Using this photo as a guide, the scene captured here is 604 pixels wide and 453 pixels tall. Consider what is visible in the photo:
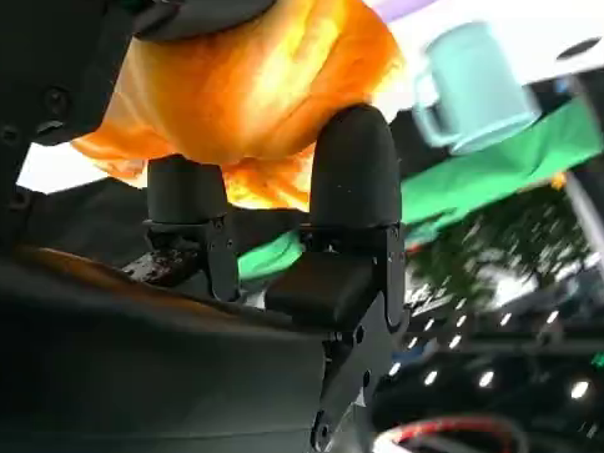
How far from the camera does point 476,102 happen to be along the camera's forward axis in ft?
1.321

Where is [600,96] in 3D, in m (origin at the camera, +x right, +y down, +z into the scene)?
(0.763, -0.332, 1.189)

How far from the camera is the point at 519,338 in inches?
190.97

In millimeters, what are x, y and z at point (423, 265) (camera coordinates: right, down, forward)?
(1138, 362, 4526)

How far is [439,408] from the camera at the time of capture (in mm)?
4773

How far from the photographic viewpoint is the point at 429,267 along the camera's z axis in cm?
447.9

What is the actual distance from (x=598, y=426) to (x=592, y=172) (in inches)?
123.47

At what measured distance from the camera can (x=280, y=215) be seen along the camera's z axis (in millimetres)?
811

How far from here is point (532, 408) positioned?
3982 mm

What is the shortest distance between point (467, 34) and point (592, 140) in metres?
0.749

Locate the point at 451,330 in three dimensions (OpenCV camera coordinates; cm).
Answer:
(157.9, 109.8, 511.0)

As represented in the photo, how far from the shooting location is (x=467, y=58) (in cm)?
40.5

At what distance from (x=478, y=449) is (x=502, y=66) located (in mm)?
4097

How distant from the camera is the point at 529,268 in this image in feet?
13.457

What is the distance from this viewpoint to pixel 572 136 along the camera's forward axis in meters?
0.972
